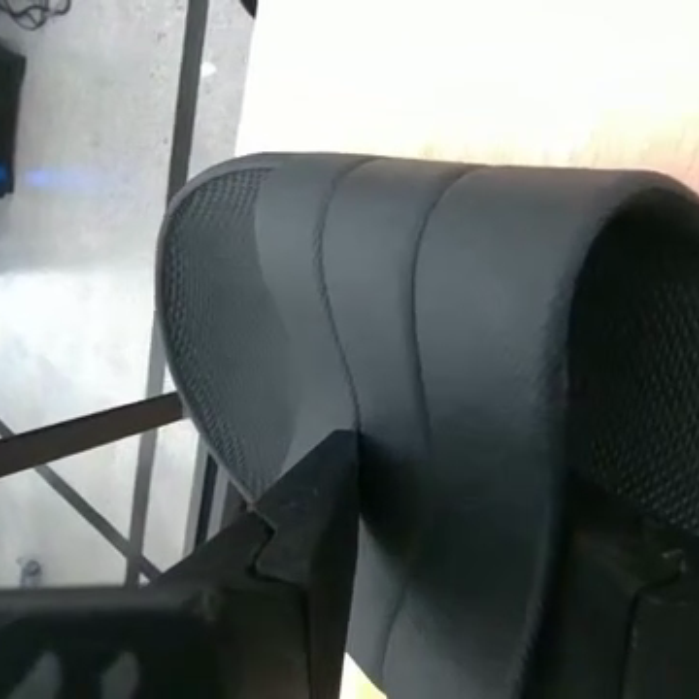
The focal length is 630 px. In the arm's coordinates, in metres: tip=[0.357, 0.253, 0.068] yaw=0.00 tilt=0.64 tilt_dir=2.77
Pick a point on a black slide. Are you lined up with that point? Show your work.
Black slide: at (488, 369)
Going straight down, the gripper lands at: (434, 464)
Gap right in the picture: about 0.020 m
Gap up in the picture: about 0.021 m
Picture right, in the arm's axes = (cos(yaw), sin(yaw)) = (cos(0.00), sin(0.00)) = (1.000, 0.000)
Picture up, in the arm's axes = (-sin(yaw), cos(yaw)) = (0.000, 1.000)
Move = gap right * picture right + gap up * picture up = 0.020 * (1.000, 0.000) + 0.021 * (0.000, 1.000) = (0.020, 0.021) m
Goal = tip + move = (0.357, 0.253) + (0.020, 0.021) = (0.377, 0.274) m
Distance to move = sqrt(0.020^2 + 0.021^2) = 0.029 m
Lined up (within 0.02 m)? 0.029 >= 0.02, so no
